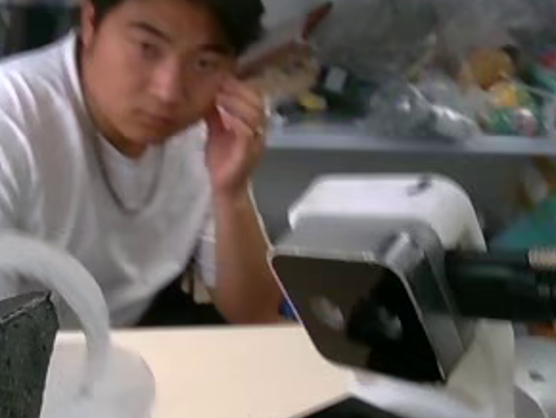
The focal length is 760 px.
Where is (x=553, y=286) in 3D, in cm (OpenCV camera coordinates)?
(5.8, 1.7, 16.2)

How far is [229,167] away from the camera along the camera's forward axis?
36.03 inches

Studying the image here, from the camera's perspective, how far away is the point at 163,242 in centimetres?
103.8

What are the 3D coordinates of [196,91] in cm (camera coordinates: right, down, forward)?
(-9.1, -13.0, 85.3)

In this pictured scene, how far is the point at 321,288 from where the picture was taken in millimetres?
184

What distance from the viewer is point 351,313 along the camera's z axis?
7.24 inches

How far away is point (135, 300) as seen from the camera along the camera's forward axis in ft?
3.362

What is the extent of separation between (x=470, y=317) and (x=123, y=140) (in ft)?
2.547

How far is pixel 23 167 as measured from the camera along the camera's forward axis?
0.839 meters

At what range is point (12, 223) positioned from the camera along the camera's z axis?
84.0 centimetres

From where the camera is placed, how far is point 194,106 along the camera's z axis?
0.865m

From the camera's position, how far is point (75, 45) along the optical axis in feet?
2.987

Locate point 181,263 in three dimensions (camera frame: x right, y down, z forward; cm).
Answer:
(-13.7, 7.9, 106.5)
